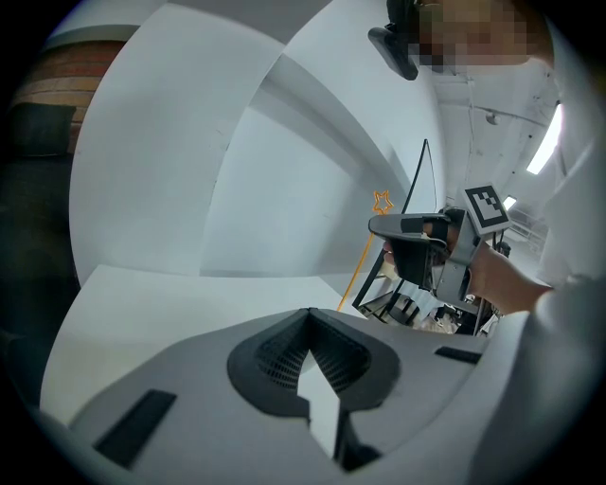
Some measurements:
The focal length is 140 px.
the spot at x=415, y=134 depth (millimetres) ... 762
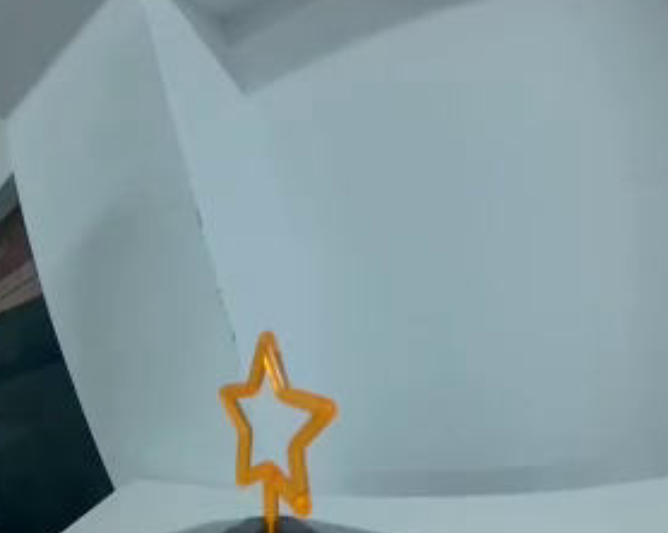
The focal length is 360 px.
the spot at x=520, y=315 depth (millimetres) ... 455
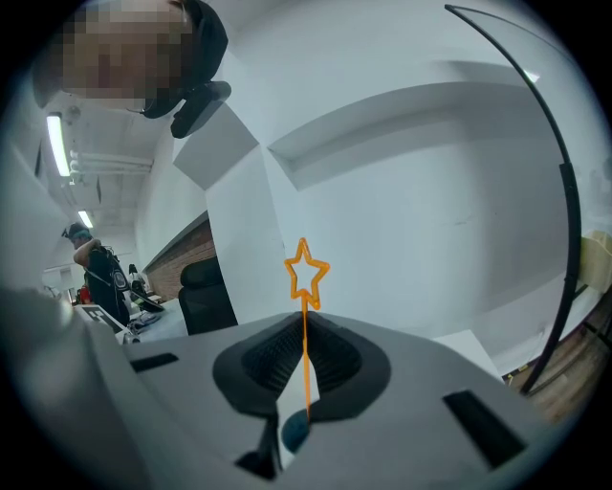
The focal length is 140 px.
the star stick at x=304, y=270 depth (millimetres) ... 512
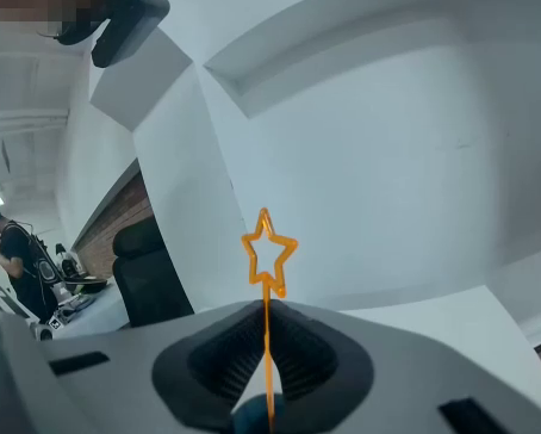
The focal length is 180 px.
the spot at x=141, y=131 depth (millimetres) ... 519
